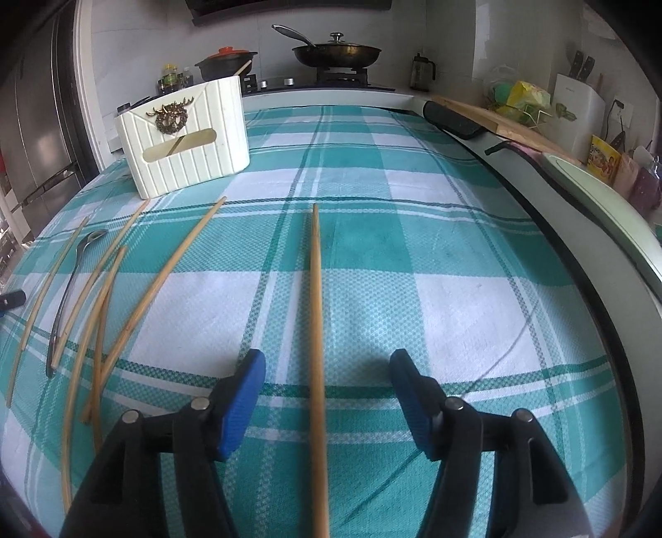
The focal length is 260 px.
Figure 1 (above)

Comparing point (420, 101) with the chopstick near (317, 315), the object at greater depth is point (420, 101).
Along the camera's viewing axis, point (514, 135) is 24 cm out.
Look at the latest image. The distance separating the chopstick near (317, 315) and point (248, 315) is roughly 4 cm.
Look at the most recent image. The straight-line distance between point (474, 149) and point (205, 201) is 40 cm.
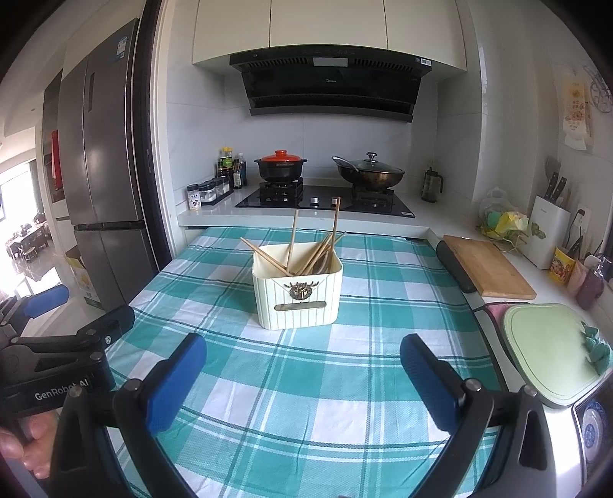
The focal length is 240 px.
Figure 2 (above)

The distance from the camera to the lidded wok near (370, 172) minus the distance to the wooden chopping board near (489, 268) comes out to 40 cm.
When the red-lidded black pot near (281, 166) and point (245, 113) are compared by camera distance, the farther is point (245, 113).
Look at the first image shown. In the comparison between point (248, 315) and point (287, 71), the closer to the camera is point (248, 315).
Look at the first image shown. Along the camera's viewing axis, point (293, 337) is 13 cm out.
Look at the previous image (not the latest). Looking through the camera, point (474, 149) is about 32 cm away.
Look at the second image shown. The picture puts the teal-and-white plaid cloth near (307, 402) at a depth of 32 cm.
